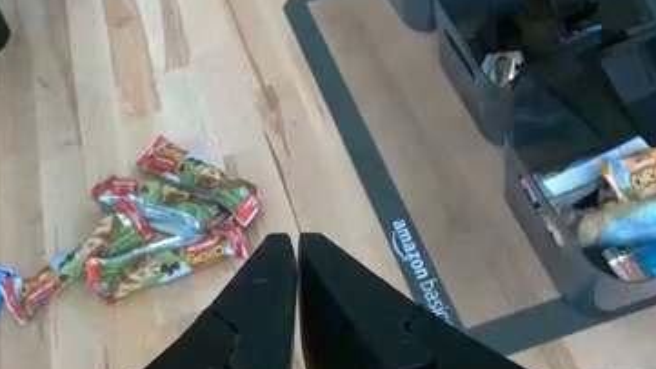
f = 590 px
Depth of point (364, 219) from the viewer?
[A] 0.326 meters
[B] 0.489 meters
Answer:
B
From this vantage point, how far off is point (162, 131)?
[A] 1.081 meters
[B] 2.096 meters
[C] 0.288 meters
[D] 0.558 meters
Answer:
D
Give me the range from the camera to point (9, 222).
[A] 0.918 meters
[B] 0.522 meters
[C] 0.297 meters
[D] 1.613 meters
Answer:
B
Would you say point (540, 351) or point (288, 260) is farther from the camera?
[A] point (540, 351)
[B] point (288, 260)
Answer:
A
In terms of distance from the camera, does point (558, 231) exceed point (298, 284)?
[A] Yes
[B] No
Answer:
A
